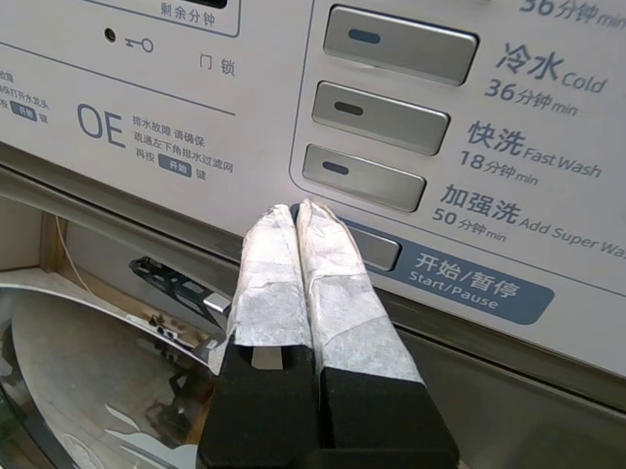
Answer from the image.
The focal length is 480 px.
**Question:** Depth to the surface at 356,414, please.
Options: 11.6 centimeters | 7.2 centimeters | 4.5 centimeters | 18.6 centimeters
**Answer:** 7.2 centimeters

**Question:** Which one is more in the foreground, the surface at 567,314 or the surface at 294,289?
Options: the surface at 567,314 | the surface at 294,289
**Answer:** the surface at 294,289

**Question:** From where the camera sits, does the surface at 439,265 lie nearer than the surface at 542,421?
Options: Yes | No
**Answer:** Yes

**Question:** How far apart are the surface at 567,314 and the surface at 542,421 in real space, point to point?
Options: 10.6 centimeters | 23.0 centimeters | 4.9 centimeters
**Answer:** 4.9 centimeters

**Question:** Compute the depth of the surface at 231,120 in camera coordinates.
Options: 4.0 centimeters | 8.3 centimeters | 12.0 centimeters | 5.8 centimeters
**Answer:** 12.0 centimeters

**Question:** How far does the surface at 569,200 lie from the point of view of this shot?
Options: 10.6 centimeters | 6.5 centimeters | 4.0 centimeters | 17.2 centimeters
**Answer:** 10.6 centimeters

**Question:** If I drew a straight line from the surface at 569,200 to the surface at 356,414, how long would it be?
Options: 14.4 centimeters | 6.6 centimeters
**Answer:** 6.6 centimeters

